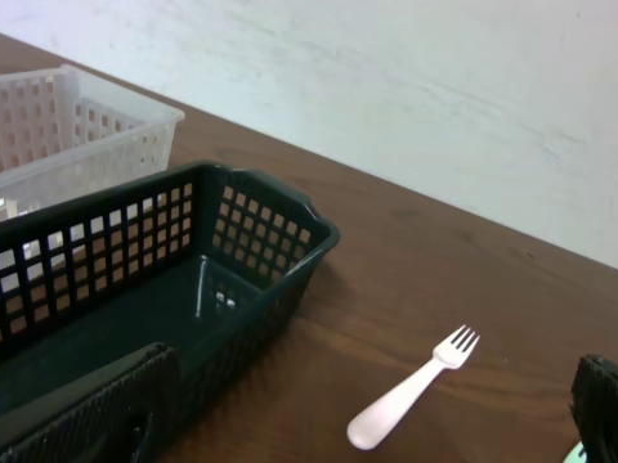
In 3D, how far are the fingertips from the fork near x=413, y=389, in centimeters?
23.9
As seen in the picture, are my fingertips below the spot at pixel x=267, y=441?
No
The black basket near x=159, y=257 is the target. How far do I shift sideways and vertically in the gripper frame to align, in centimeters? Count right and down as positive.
(-16.9, 8.4)
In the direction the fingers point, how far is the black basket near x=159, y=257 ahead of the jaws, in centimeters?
21.4
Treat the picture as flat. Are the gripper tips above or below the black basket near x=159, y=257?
Below
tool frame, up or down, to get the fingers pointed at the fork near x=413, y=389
down
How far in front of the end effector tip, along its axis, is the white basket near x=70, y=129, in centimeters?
31.4
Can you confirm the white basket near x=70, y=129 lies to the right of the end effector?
No
